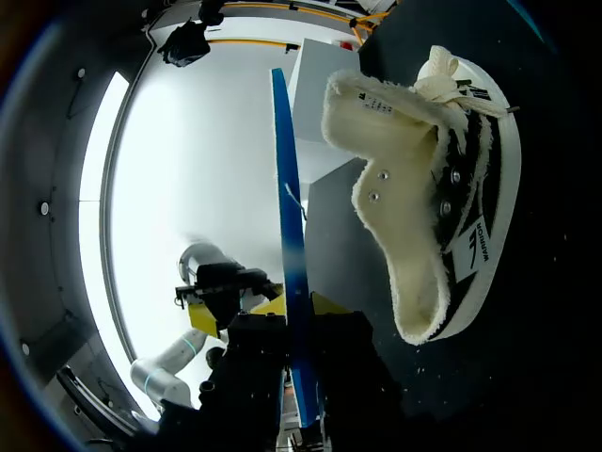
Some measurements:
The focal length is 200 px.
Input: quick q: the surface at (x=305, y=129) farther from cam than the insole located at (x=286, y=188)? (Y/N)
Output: Y
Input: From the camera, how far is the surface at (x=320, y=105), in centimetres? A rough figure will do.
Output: Somewhere near 33 centimetres.
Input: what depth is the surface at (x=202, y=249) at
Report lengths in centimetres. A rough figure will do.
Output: Somewhere near 32 centimetres.
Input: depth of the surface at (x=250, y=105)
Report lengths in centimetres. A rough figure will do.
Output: Close to 147 centimetres.
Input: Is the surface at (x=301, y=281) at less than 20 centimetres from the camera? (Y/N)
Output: Y
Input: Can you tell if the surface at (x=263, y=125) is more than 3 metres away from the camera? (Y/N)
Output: N
